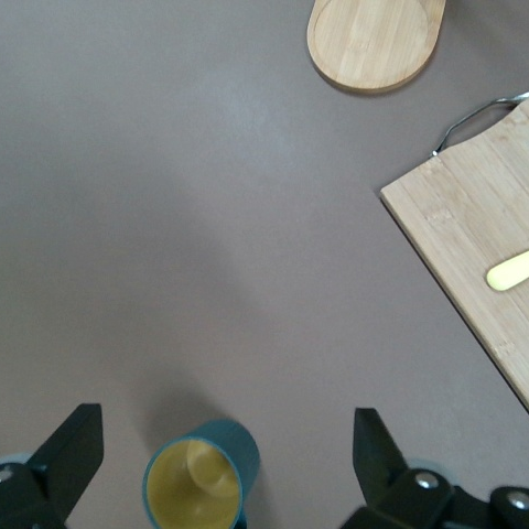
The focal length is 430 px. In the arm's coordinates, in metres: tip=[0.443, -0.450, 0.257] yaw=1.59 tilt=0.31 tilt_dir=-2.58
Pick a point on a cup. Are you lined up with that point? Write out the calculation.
Cup: at (203, 481)
Spot straight below the gripper: (291, 377)
Gap right in the picture ~ -0.091 m
Gap up in the picture ~ -0.099 m
Picture right, in the arm's axes = (cos(yaw), sin(yaw)) = (cos(1.59), sin(1.59)) = (-0.019, 1.000)
Picture up, in the arm's axes = (-sin(yaw), cos(yaw)) = (-1.000, -0.019)
Move = gap right * picture right + gap up * picture up = -0.091 * (-0.019, 1.000) + (-0.099) * (-1.000, -0.019) = (0.101, -0.089) m
Goal = tip + move = (0.443, -0.450) + (0.101, -0.089) = (0.544, -0.539) m
Distance to move = sqrt(0.101**2 + (-0.089)**2) = 0.135 m
Lined up (within 0.02 m)? 0.135 >= 0.02, so no
